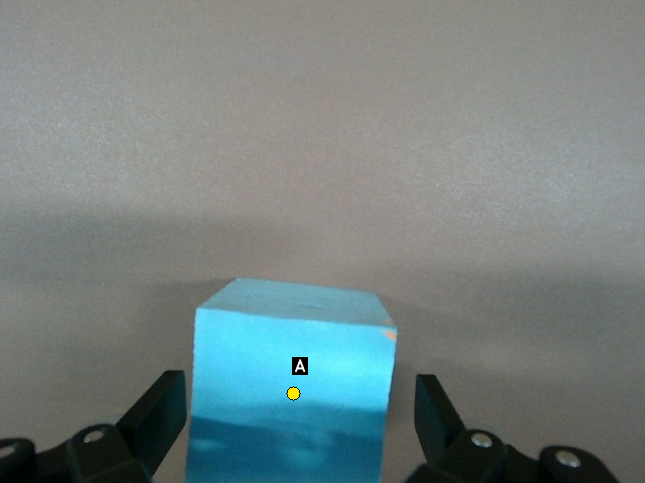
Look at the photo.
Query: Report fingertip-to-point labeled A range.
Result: 5.4 cm
